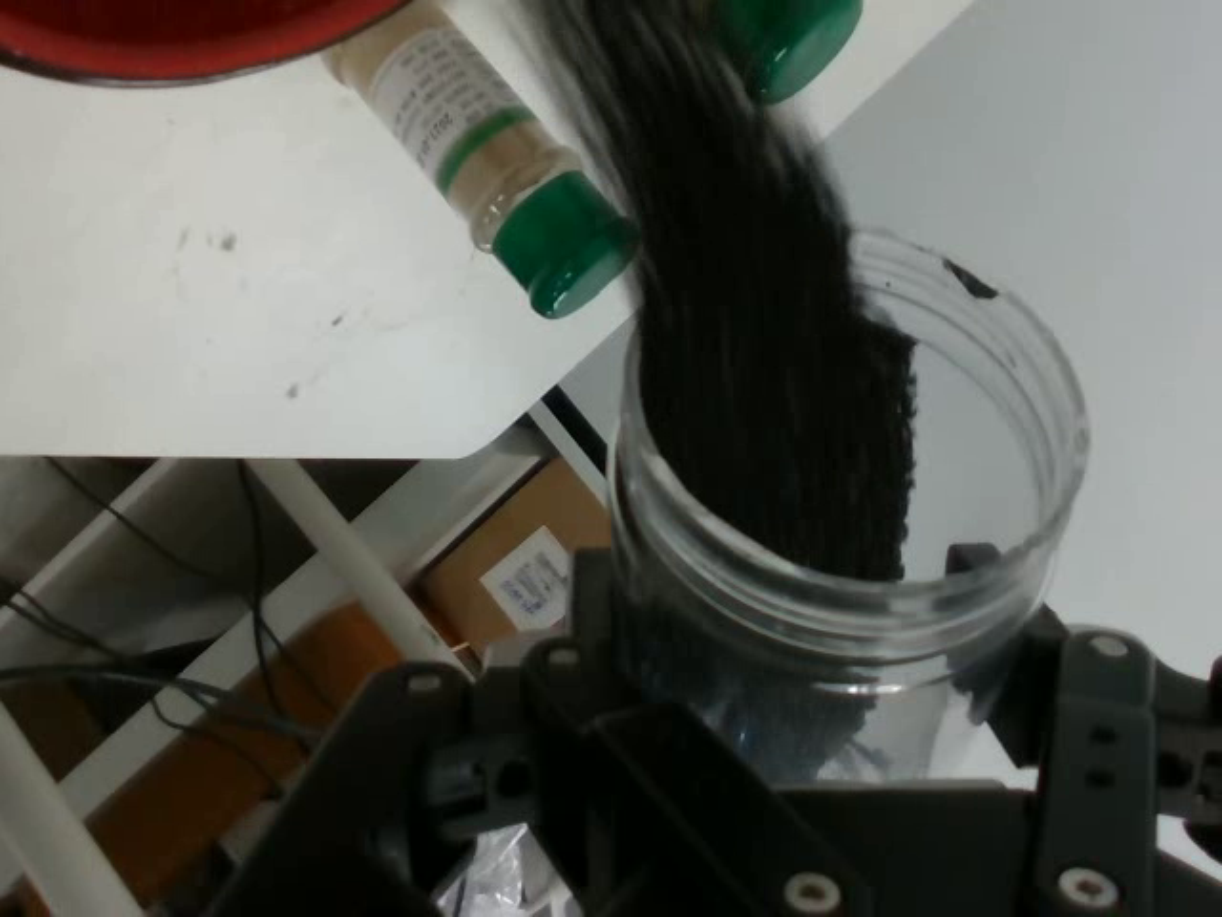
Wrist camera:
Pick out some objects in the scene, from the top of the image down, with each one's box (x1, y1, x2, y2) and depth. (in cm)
- red bowl: [0, 0, 407, 84], 19.2 cm
- spice bottle: [328, 0, 638, 317], 30.5 cm
- brown cardboard box: [420, 458, 611, 653], 124.2 cm

